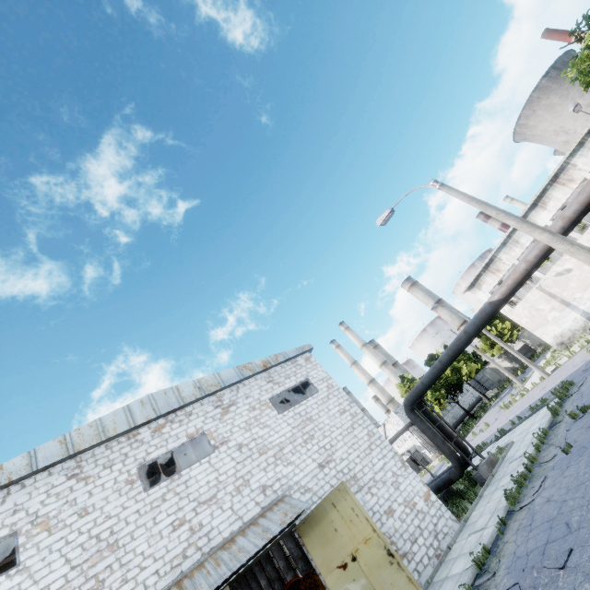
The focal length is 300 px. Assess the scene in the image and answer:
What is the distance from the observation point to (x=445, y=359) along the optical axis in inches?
597

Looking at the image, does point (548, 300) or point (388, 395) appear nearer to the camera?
point (548, 300)

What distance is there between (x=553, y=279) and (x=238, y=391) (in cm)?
2890

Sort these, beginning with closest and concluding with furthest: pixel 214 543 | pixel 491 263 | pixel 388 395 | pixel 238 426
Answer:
pixel 214 543 < pixel 238 426 < pixel 491 263 < pixel 388 395

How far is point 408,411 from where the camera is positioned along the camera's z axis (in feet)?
57.9

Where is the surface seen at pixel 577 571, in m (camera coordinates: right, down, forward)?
(5.75, 5.62, 6.00)

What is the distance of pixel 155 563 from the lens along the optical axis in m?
9.79

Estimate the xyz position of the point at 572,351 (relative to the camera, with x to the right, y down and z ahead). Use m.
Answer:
(21.94, 4.49, 23.36)

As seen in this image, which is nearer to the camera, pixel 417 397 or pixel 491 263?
pixel 417 397

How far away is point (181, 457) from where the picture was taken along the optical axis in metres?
16.6

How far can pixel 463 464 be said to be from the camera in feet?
52.6

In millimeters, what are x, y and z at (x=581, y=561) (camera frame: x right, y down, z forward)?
(5936, 5534, 6117)

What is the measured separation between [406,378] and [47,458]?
3904 centimetres

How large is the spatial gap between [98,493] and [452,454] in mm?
16766

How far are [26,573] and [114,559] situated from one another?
2356 millimetres

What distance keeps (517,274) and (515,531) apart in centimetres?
896

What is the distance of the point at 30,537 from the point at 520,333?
198 ft

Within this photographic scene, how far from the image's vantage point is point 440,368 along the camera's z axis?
15.5 m

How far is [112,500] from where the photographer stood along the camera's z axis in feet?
35.3

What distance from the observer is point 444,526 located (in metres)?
13.0

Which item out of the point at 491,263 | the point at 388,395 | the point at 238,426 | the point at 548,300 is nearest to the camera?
the point at 238,426

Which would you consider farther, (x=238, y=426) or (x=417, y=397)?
(x=417, y=397)

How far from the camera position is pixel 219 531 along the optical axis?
428 inches
